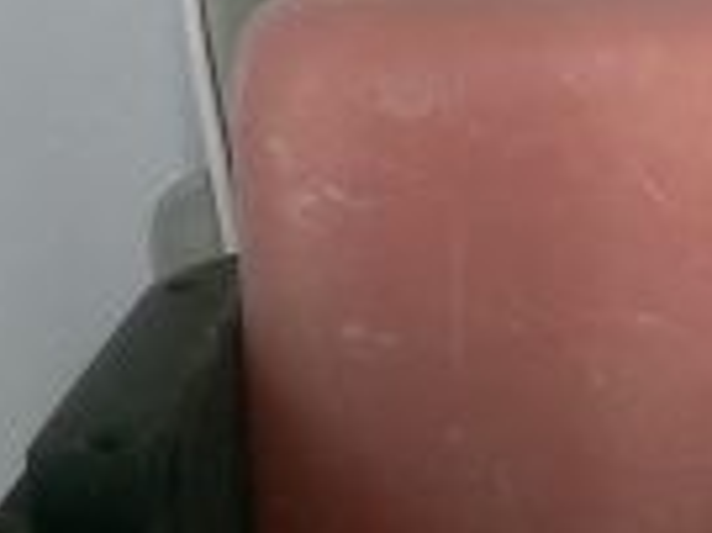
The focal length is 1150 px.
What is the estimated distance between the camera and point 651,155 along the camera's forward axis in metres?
0.069

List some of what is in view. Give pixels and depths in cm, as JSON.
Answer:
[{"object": "pink soap bar", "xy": [598, 445], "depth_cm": 7.3}]

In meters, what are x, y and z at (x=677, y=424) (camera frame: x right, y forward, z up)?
(0.021, 0.072, -0.010)

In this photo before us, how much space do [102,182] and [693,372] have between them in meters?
0.128

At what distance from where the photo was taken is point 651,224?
7.0 cm

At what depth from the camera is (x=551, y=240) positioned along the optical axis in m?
0.071

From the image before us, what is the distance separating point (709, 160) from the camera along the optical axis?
0.227 feet

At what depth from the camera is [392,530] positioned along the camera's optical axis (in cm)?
7.7

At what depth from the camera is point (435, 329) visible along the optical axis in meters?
0.073

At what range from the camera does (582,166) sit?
0.229 feet

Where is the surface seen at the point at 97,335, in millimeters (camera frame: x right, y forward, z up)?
(-39, 183, -11)

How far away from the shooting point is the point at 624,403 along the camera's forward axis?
7.2 centimetres
